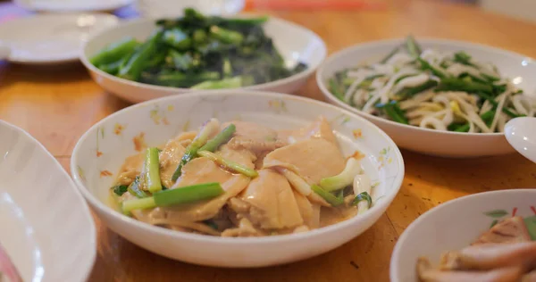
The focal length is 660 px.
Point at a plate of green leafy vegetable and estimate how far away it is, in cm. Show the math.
Position in the image: (201, 55)
Edges: (81, 59), (324, 50)
Span in the image = √((324 − 81)² + (59 − 50)²) = 243 px
Real span ≈ 23.0 cm
Depth = focal length × real span / span in the image = 660 × 23.0 / 243 = 62.5 cm
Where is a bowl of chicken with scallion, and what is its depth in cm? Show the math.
Position in the image: (237, 176)
Edges: (73, 173), (400, 178)
Span in the image = √((400 − 73)² + (178 − 173)²) = 327 px
Real span ≈ 20.1 cm
Depth = focal length × real span / span in the image = 660 × 20.1 / 327 = 40.6 cm
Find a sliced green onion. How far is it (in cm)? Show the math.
Position in the image: (175, 196)
Edges: (122, 207), (221, 188)
Span in the image = √((221 − 122)² + (207 − 188)²) = 101 px
Real span ≈ 5.6 cm
Depth = focal length × real span / span in the image = 660 × 5.6 / 101 = 36.6 cm
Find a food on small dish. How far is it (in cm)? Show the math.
Position in the image: (245, 181)
Edges: (113, 186), (368, 178)
Span in the image = √((368 − 113)² + (186 − 178)²) = 255 px
Real span ≈ 15.4 cm
Depth = focal length × real span / span in the image = 660 × 15.4 / 255 = 39.9 cm
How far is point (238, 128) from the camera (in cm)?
44.8
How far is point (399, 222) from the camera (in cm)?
41.7
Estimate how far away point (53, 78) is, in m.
0.63
